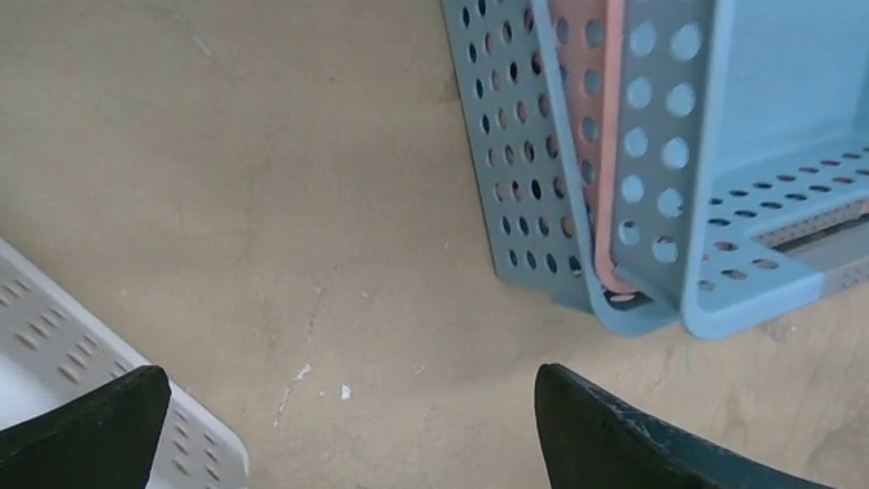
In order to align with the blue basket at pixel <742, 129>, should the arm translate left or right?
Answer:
right
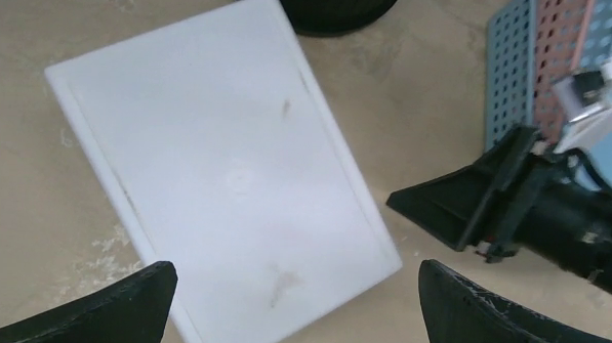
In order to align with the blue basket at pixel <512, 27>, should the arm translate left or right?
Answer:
right
